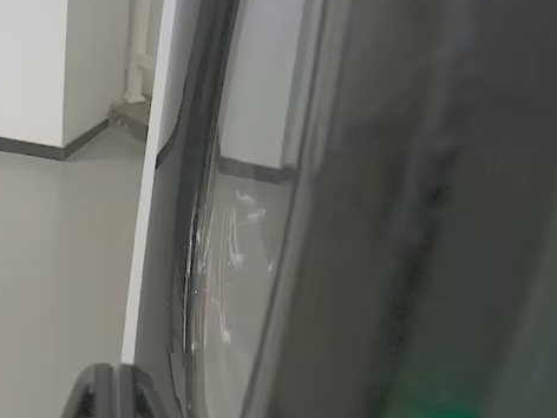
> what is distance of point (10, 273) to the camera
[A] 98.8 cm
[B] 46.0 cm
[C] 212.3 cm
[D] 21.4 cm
A
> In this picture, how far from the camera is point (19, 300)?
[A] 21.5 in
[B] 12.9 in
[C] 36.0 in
C
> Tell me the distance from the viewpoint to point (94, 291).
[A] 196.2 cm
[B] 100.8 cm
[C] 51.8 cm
B
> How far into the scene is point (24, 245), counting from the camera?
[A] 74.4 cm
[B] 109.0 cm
B
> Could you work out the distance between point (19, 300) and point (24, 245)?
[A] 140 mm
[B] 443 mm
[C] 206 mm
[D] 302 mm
C
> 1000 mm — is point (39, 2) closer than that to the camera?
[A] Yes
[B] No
B
